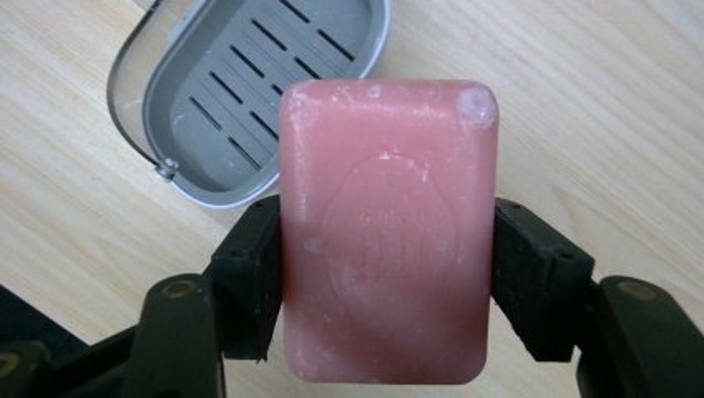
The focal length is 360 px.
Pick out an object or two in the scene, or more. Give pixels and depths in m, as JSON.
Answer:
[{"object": "grey soap dish", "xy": [256, 92], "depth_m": 0.173}]

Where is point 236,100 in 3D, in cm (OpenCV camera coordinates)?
(-5.6, -4.8, 17.7)

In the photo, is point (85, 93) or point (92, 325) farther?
point (92, 325)

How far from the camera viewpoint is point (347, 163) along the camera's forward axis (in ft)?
0.26

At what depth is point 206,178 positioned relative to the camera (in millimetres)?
177

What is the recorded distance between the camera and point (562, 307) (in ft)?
0.23

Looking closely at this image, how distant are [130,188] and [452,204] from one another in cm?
21.1

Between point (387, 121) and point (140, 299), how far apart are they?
0.737ft

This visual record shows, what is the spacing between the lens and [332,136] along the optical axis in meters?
0.08

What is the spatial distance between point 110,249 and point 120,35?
13.0cm

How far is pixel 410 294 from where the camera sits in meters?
0.08

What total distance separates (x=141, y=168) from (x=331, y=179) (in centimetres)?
18.4

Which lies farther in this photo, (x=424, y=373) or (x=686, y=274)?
(x=686, y=274)

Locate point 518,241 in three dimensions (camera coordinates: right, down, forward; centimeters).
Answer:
(3.6, 0.9, 7.8)

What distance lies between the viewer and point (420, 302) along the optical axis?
84mm

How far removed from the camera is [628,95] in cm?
19.8

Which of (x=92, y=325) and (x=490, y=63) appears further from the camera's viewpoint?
(x=92, y=325)

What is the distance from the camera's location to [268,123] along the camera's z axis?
0.561ft
